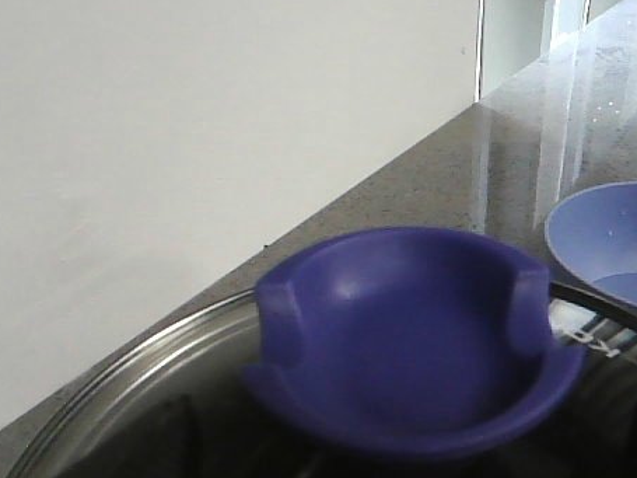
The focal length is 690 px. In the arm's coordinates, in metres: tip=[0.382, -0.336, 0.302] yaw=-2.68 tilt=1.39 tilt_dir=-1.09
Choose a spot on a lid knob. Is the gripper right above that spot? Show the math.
Lid knob: pixel (415, 341)
Going straight down, the gripper lands at: (414, 447)
Offset right in the picture: about 0.000 m
Offset up in the picture: about 0.021 m
Picture right, in the arm's axes = (cos(yaw), sin(yaw)) = (cos(-2.68), sin(-2.68)) = (-0.895, -0.445)
Picture up, in the arm's axes = (-sin(yaw), cos(yaw)) = (0.445, -0.895)
Move = offset right * picture right + offset up * picture up = 0.000 * (-0.895, -0.445) + 0.021 * (0.445, -0.895) = (0.009, -0.019) m
Goal = tip + move = (0.382, -0.336) + (0.009, -0.019) = (0.391, -0.355) m
Distance to move = sqrt(0.009^2 + (-0.019)^2) = 0.021 m
Lined up (within 0.02 m)? 0.021 >= 0.02, so no
